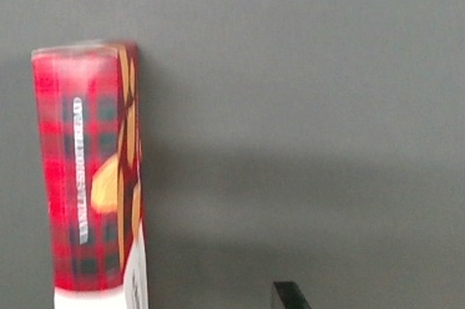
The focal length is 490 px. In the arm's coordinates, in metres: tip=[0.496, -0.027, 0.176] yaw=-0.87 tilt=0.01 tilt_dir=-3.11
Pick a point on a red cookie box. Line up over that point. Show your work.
Red cookie box: pixel (92, 198)
Spot straight below the gripper: (145, 165)
Error right in the image ≈ -0.021 m
Error up in the image ≈ 0.007 m (measured parallel to the ground, though from here the point appears below the landing spot)
Image right, in the arm's axes = (cos(yaw), sin(yaw)) = (cos(-0.87), sin(-0.87)) = (0.645, -0.764)
Image up, in the arm's axes = (-sin(yaw), cos(yaw)) = (0.764, 0.645)
Move = error right * image right + error up * image up = -0.021 * (0.645, -0.764) + 0.007 * (0.764, 0.645) = (-0.008, 0.021) m
Goal = tip + move = (0.496, -0.027) + (-0.008, 0.021) = (0.488, -0.006) m
Distance to move = sqrt((-0.008)^2 + 0.021^2) = 0.022 m
Lined up before the move (within 0.02 m)? 0.022 >= 0.02, so no
